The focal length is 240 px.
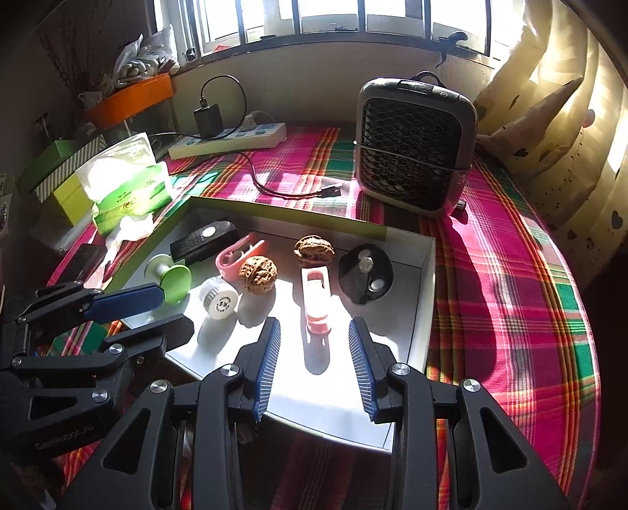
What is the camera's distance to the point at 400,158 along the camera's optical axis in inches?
7.71

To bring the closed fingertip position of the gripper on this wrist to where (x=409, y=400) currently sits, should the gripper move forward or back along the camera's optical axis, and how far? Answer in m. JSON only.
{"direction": "back", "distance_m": 0.069}

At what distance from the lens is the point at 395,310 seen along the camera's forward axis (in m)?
0.164

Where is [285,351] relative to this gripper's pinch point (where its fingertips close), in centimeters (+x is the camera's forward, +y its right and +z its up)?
(2.3, -1.8, -2.2)

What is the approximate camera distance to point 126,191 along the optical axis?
0.273m

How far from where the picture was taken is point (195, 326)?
167mm

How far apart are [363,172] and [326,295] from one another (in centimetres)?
14.3

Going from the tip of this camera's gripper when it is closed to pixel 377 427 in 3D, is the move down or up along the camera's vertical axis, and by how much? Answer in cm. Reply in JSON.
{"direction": "down", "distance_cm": 5.9}

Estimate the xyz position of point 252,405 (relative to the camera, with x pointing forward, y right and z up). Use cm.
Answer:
(6.6, -1.9, -4.5)

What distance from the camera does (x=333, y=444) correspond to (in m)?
0.111

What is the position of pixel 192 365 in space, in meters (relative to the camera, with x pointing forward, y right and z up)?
(0.145, -0.084, -0.073)

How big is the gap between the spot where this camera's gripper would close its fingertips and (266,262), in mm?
70

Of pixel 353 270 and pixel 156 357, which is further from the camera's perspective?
pixel 353 270

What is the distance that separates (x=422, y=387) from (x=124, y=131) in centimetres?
70.7

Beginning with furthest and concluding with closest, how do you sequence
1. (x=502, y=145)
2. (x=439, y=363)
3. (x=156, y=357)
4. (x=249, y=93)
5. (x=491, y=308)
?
(x=249, y=93)
(x=502, y=145)
(x=491, y=308)
(x=439, y=363)
(x=156, y=357)

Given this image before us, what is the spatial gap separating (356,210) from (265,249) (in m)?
0.103

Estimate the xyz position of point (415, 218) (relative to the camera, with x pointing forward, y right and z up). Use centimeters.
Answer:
(22.7, 10.6, 4.5)

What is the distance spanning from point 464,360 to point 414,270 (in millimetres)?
83

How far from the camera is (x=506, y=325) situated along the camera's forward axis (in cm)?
14.3

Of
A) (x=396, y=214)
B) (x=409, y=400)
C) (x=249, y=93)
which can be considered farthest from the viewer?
(x=249, y=93)

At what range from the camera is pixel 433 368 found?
5.26 inches

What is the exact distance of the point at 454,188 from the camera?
0.184 meters

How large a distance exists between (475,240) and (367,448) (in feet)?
0.716

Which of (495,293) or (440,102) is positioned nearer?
(440,102)

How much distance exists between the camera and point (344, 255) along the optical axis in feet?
0.610

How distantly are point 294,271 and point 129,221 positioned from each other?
0.794 ft

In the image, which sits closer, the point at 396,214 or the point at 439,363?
the point at 439,363
